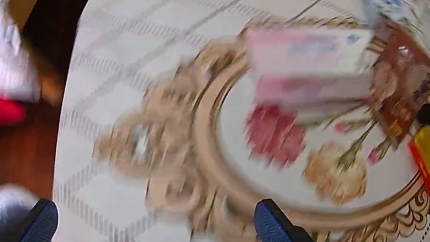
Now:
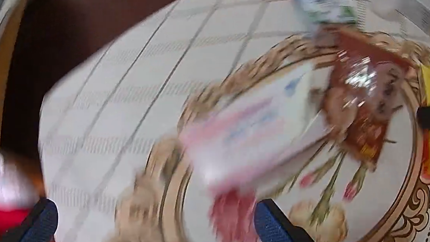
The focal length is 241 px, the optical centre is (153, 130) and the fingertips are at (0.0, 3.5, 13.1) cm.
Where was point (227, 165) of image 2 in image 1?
[286, 68]
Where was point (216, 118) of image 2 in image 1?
[287, 30]
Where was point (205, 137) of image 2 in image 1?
[275, 39]
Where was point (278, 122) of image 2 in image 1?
[337, 56]
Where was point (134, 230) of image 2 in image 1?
[162, 112]
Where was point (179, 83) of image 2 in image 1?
[246, 6]
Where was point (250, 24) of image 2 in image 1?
out of view
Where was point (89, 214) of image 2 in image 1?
[116, 87]
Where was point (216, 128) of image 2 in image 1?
[283, 37]
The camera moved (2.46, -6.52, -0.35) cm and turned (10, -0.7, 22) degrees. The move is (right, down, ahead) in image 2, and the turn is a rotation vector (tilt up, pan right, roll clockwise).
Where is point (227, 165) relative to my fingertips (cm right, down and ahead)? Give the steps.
In image 1: (286, 68)
Lens distortion: too large to triangulate
Estimated depth ≈ 13.6 cm
Right of the camera ≈ 4.4 cm
Down from the camera ≈ 2.1 cm
From the fingertips = (right, down, depth) − fingertips = (4.4, 2.1, 13.6) − (0.0, 3.5, 13.1) = (4.4, -1.4, 0.5) cm
Is that point where the fingertips would close? maybe
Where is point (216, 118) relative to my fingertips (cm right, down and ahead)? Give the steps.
In image 1: (287, 30)
Lens distortion: too large to triangulate
Estimated depth ≈ 15.0 cm
Right of the camera = (x − centre x) × depth / focal length = (216 − 153) × 15.0 / 241 = 3.9 cm
Down from the camera = (y − centre y) × depth / focal length = (118 − 130) × 15.0 / 241 = -0.7 cm
From the fingertips = (right, down, depth) − fingertips = (3.9, -0.7, 15.0) − (0.0, 3.5, 13.1) = (3.9, -4.2, 1.9) cm
Is that point where the fingertips would close? no
